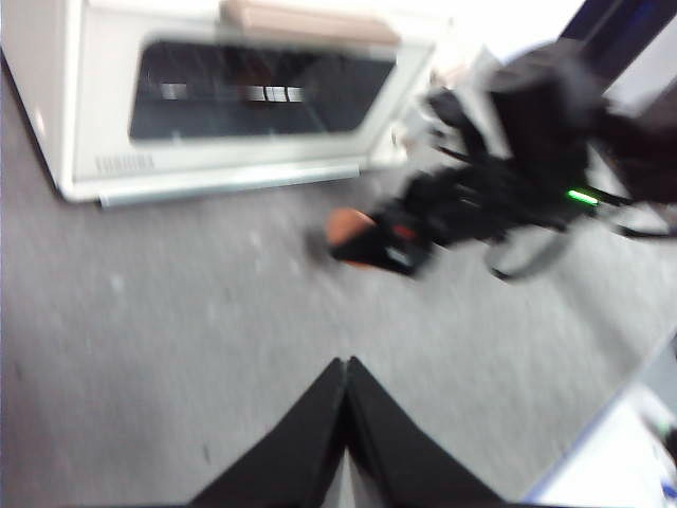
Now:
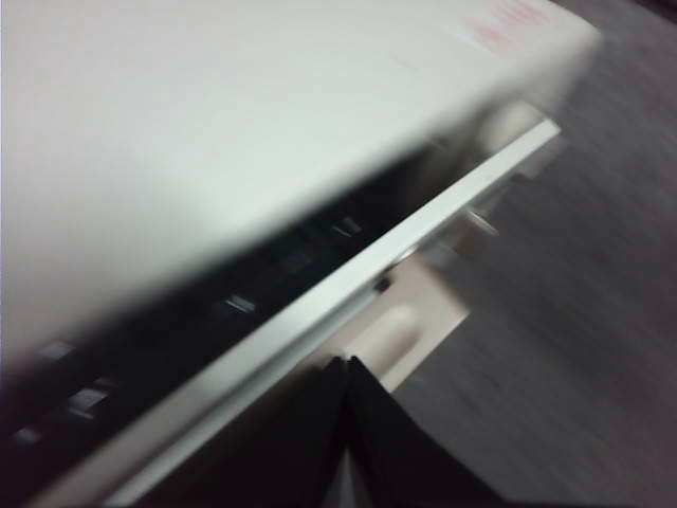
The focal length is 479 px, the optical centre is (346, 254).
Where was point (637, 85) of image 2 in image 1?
hidden
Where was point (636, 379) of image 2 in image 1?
[476, 275]
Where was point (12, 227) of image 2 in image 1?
out of view
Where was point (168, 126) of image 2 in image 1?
out of view
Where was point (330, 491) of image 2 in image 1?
on the gripper
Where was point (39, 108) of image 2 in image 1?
out of view
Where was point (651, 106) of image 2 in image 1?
hidden
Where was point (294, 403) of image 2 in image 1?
on the gripper
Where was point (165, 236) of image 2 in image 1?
out of view
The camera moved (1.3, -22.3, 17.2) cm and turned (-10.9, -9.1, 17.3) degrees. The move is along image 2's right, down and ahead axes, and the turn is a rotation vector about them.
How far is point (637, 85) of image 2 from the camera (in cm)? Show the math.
Match in image 1: hidden, so can't triangulate
Estimated depth ≈ 54.0 cm
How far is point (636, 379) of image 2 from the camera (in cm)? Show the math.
Match in image 1: (476, 275)
Lens distortion: small
Without the rotation = (476, 275) rotated by (10.9, 9.1, -17.3) degrees = (551, 128)
Shift in y = 128 - 379 = -251 px
Pixels from centre = 128 - 254 = -126 px
Depth = (focal length × move down - pixels from centre × move ahead) / shift = (479 × (-22.3) - (-126) × 17.2) / (-251) = (-10681.7 - (-2167.2)) / (-251) = -8514.5 / (-251) = 33.9 cm
